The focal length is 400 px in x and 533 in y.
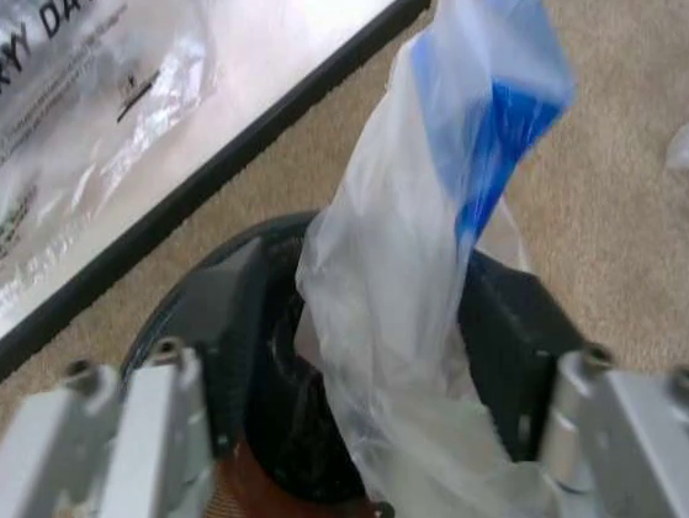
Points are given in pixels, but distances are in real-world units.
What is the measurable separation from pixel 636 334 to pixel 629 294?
40mm

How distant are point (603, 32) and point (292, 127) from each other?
1.597 feet

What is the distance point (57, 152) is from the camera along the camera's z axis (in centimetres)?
28.4

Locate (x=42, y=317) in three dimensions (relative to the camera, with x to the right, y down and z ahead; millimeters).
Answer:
(-362, 53, 458)

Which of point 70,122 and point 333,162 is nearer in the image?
point 70,122

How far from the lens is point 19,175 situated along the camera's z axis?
0.267m

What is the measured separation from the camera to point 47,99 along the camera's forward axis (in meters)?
0.267

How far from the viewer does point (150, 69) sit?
326 mm

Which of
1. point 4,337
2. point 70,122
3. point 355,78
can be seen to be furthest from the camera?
point 355,78

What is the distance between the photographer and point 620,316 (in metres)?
0.522

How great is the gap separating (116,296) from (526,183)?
570 mm

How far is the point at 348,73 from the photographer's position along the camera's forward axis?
597 mm

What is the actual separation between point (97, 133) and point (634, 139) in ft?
2.189

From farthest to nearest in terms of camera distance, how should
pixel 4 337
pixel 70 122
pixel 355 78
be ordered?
pixel 355 78 > pixel 4 337 > pixel 70 122

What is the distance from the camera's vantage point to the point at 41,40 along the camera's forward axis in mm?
254

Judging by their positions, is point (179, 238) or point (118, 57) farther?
point (179, 238)

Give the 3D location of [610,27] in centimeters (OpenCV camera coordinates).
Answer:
(40.7, -26.5, 63.5)

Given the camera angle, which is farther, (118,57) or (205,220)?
(205,220)

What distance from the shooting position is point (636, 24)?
0.637m

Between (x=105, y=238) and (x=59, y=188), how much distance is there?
177mm

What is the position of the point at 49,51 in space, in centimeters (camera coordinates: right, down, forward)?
(-19.9, -10.5, 26.0)

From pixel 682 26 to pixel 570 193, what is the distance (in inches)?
11.14

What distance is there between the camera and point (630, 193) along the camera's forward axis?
1.857 feet
